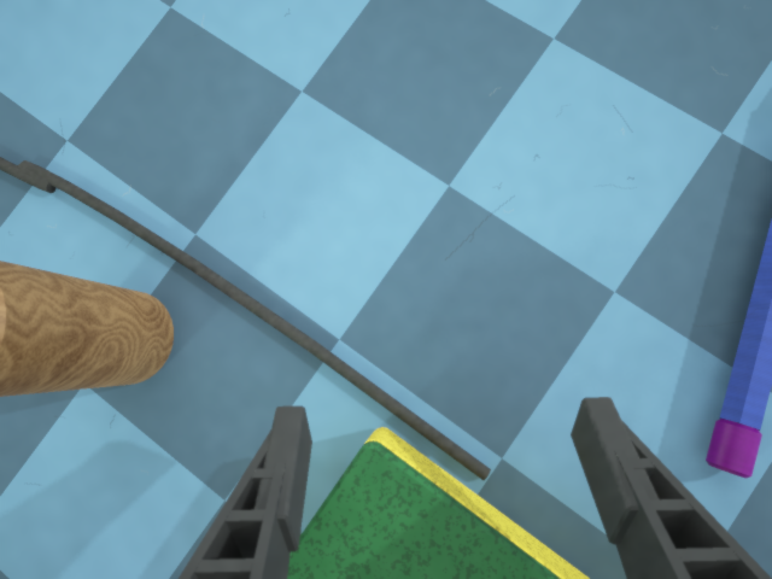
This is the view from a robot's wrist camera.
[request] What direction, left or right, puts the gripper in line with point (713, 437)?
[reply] Right
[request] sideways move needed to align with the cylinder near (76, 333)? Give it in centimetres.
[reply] Left: 8.4 centimetres
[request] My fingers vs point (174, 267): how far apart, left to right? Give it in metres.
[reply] Left: 0.082 metres
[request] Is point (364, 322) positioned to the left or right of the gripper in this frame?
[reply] Left
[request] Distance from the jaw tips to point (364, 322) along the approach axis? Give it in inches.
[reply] 1.7 inches
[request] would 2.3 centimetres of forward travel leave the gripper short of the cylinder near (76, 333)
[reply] No
